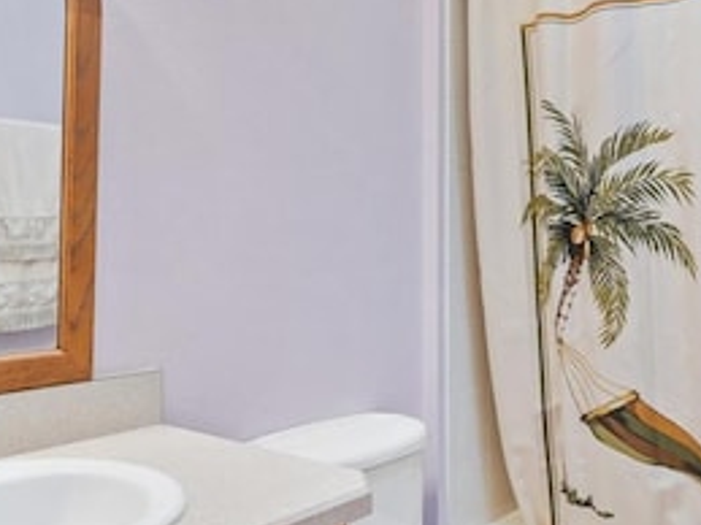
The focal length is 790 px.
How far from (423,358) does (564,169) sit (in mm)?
604

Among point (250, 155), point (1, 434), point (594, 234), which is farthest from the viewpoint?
point (594, 234)

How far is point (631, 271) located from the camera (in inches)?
72.8

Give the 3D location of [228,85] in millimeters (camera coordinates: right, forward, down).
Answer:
(-234, 1553, -347)

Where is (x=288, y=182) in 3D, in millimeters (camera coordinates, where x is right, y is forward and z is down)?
(-127, 1678, -170)

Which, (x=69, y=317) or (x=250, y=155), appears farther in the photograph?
(x=250, y=155)

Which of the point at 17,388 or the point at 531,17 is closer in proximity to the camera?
the point at 17,388

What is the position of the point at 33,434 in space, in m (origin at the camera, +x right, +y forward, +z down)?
(-0.49, 1.27, 0.27)

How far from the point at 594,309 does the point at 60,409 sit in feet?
4.07

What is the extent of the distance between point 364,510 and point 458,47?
139 cm

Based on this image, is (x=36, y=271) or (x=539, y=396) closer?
(x=36, y=271)

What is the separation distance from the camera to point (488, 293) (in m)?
2.08

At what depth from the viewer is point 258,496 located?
104 cm

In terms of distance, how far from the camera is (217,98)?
1.54 meters

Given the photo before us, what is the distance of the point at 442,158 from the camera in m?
2.04

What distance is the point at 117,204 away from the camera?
1.39m

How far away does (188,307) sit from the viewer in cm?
150

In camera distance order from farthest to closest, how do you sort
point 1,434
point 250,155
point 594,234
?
1. point 594,234
2. point 250,155
3. point 1,434

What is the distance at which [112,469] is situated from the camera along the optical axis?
1.13 m

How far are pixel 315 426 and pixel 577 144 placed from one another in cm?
94

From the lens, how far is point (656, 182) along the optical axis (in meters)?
1.80

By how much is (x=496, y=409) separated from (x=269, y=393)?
76 cm

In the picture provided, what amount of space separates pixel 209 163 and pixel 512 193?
865 mm
